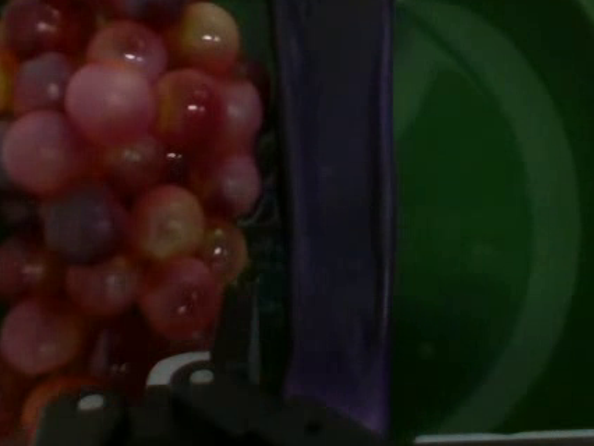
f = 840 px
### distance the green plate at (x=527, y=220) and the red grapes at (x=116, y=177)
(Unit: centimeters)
~12.2 cm

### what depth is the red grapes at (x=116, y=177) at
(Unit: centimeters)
It's about 21.1 cm away.

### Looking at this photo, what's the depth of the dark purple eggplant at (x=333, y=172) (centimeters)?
That's 23.0 cm.

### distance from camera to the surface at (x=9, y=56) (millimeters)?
About 226 mm.

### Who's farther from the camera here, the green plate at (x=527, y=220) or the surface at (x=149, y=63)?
The green plate at (x=527, y=220) is deeper.

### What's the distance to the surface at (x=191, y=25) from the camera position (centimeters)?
Maybe 23.1 cm.

